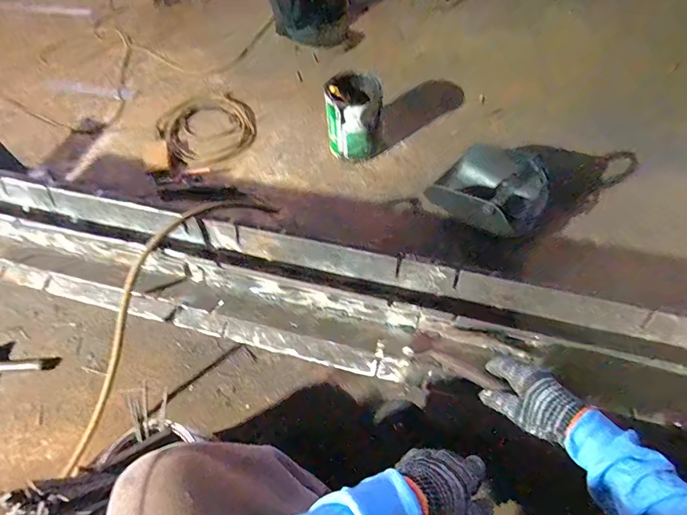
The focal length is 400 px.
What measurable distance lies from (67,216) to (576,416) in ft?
3.021

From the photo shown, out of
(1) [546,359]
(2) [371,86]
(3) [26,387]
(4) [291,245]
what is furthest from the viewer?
(2) [371,86]

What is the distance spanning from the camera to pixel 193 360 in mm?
929

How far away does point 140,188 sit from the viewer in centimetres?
135.4

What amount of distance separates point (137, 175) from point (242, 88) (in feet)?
1.889

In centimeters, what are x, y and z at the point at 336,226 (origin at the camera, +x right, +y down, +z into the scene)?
(-2.0, -8.9, 120.1)

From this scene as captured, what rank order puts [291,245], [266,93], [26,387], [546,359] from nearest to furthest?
[546,359] < [291,245] < [26,387] < [266,93]

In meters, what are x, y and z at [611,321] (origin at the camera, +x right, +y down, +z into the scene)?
(0.418, 0.100, 0.606)

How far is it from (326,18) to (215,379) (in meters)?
1.375

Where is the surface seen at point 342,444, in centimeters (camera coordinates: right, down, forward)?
(-0.1, 40.8, 84.8)

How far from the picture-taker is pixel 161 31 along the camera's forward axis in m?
1.836

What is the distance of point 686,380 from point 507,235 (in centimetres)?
50.2

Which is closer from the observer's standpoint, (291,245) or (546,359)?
(546,359)

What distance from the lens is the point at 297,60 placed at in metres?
1.602

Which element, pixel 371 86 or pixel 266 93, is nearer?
pixel 371 86

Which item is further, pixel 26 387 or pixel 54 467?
pixel 26 387

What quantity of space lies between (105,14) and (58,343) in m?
1.605

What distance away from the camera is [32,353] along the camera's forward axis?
37.51 inches

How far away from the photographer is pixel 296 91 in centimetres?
151.7

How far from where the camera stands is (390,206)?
117.0 cm

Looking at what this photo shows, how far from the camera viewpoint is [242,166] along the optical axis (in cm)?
127.3

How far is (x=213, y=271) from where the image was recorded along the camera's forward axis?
29.28 inches

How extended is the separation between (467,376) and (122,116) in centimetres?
146.0
